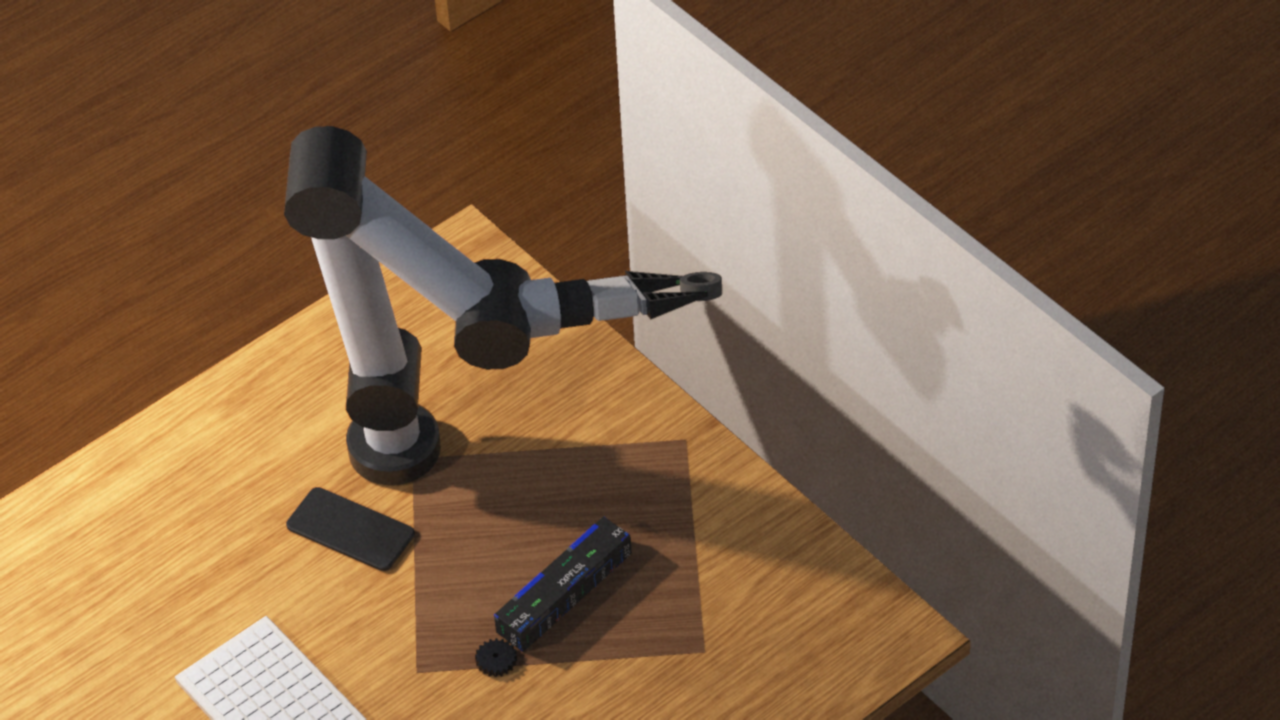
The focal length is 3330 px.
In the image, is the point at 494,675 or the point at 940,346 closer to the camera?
the point at 494,675

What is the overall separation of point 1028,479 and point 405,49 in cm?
179.7

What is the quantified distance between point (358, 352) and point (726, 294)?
2.475 ft

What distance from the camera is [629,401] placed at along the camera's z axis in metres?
4.068

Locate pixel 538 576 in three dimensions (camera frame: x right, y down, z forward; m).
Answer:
(-0.117, 0.251, 3.853)

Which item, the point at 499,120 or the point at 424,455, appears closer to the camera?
the point at 424,455

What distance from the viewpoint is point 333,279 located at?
375.2 cm

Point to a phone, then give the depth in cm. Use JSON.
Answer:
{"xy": [350, 528], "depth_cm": 394.7}

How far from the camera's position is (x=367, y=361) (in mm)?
3854

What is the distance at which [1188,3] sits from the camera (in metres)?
5.495

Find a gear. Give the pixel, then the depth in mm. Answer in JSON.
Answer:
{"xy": [496, 657], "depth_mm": 3826}

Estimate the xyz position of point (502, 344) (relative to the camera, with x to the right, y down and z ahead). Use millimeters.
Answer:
(-154, -17, 3718)

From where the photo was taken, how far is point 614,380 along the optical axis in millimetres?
4091

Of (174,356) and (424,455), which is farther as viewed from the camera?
(174,356)

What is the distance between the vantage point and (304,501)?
3976mm

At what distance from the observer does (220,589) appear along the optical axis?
3.906 metres

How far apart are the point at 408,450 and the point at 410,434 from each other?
0.023m

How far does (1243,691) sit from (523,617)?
1260mm

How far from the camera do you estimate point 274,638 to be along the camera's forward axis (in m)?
3.836
